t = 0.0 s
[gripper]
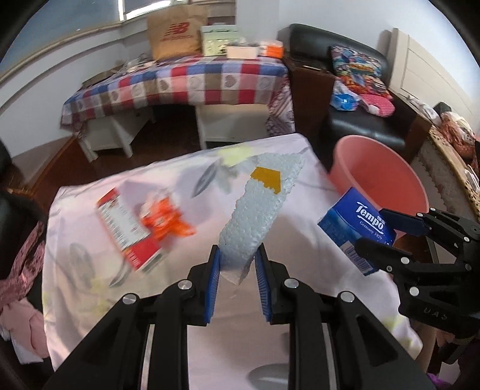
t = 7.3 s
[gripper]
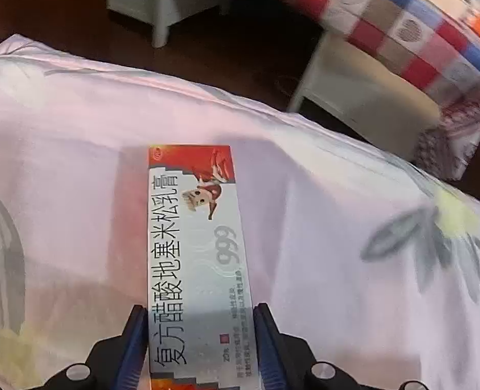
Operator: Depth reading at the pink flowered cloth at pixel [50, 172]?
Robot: approximately 14.9 cm
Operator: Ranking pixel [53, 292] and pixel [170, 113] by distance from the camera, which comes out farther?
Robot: pixel [170, 113]
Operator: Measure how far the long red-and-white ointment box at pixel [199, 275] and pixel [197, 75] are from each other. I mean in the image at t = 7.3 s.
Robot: approximately 95.6 cm
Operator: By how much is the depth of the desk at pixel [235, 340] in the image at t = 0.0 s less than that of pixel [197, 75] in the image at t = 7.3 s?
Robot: 81.9 cm
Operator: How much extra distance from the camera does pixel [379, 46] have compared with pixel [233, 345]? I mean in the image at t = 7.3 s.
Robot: approximately 52.1 cm
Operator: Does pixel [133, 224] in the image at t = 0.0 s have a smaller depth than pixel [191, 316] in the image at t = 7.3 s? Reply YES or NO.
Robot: NO
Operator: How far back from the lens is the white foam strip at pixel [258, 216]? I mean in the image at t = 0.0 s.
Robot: approximately 11.5 cm
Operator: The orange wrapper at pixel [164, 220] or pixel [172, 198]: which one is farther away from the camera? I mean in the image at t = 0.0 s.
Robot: pixel [172, 198]
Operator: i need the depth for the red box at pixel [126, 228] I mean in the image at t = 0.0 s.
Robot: approximately 19.6 cm
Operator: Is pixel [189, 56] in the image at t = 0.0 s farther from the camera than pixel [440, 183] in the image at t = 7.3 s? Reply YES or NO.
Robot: YES
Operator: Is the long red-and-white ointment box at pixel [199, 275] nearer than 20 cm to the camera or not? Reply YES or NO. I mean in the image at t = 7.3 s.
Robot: YES
